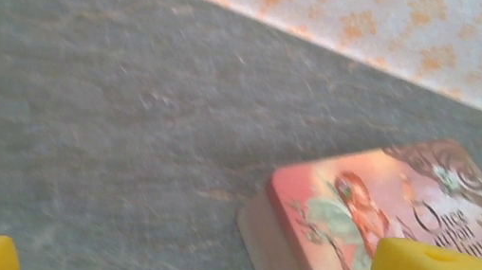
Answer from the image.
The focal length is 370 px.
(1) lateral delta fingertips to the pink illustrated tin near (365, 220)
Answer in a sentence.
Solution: The arm's lateral step to align the jaws with the pink illustrated tin near (365, 220) is 5.4 inches right.
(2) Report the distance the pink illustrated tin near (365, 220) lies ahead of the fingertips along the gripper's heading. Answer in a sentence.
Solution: The pink illustrated tin near (365, 220) lies ahead of the gripper tips, along the gripper axis, by 6.4 inches.
